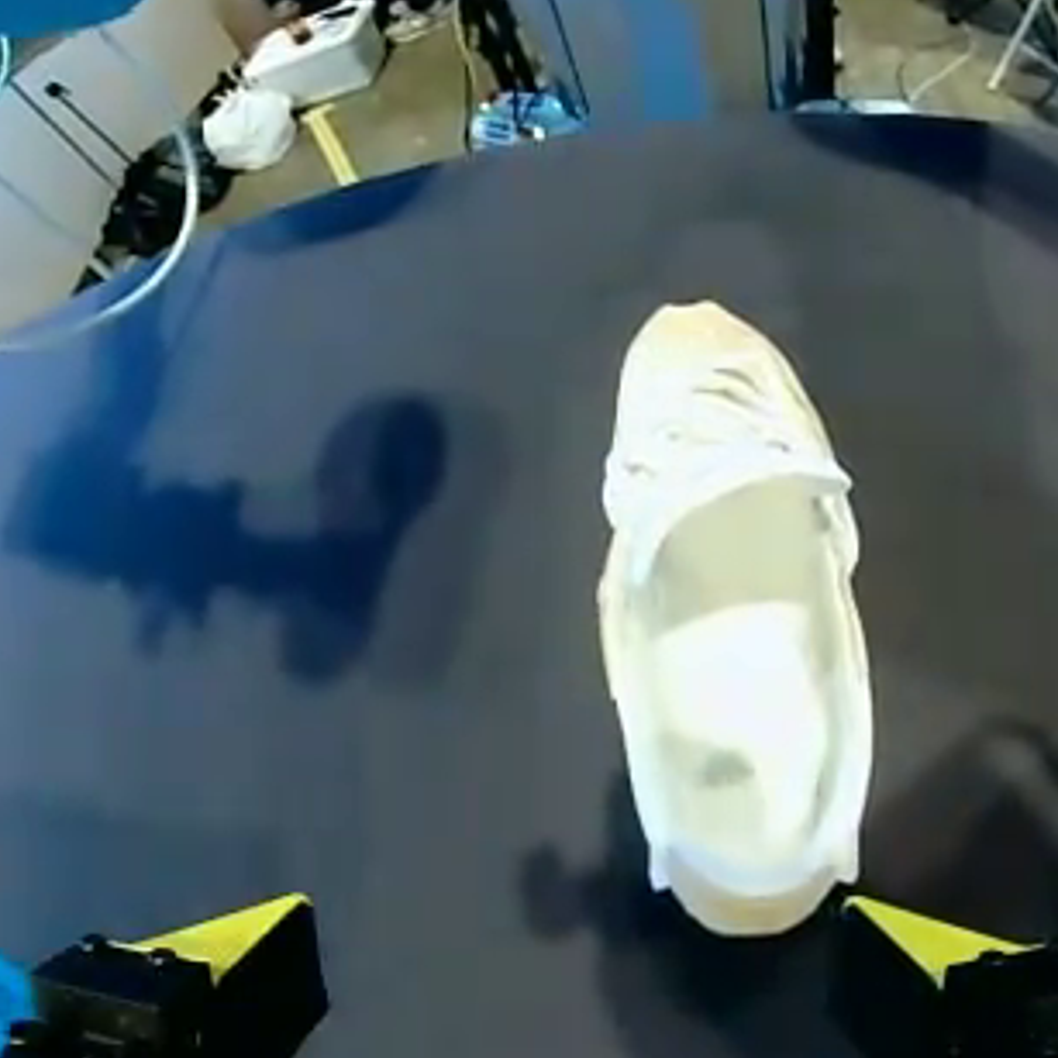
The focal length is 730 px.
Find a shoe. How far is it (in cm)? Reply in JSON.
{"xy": [735, 635], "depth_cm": 29.7}
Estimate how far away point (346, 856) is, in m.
0.360
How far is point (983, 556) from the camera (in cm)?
32.0
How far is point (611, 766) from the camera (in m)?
0.340
